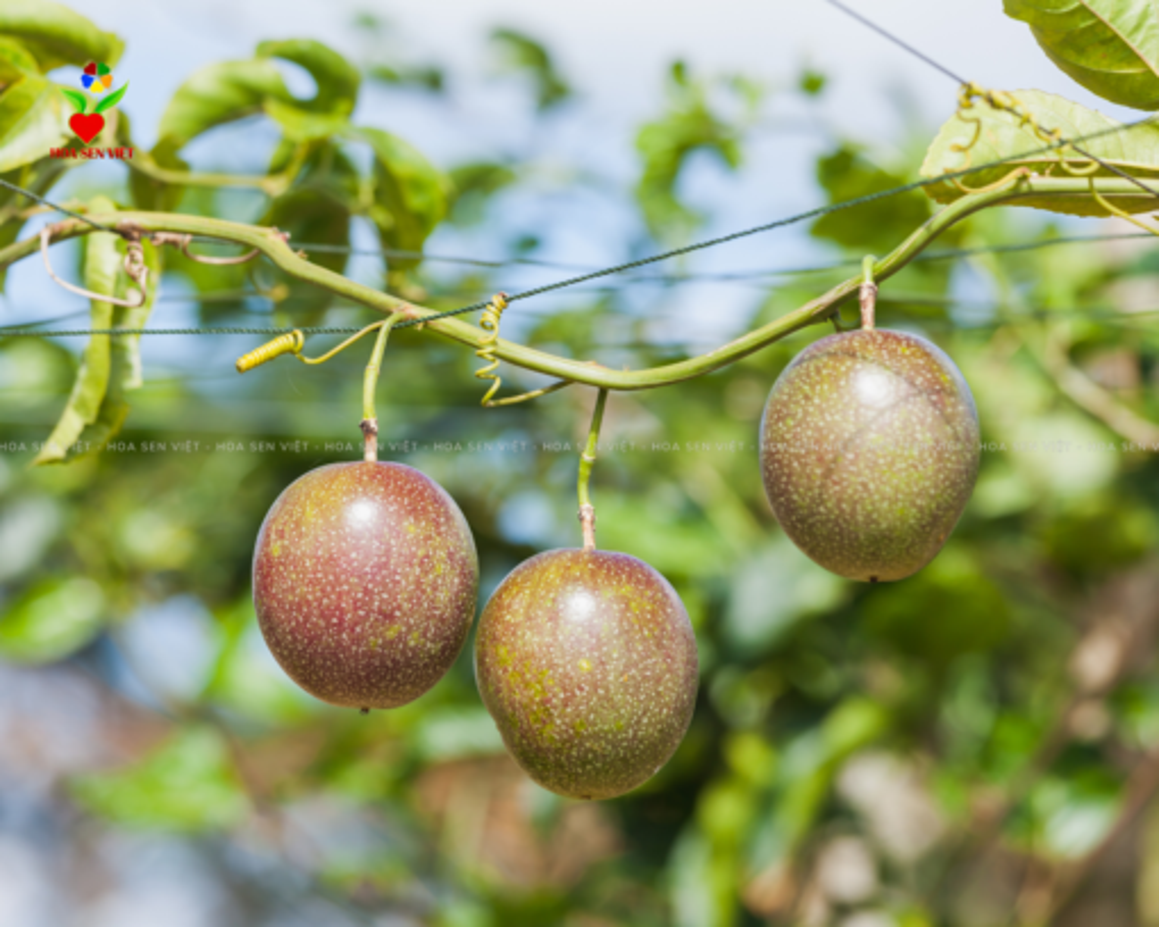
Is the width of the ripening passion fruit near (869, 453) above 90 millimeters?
no

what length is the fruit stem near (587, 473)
close to 40 millimeters

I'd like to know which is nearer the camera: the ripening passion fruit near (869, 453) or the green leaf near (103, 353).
It looks like the ripening passion fruit is nearer.

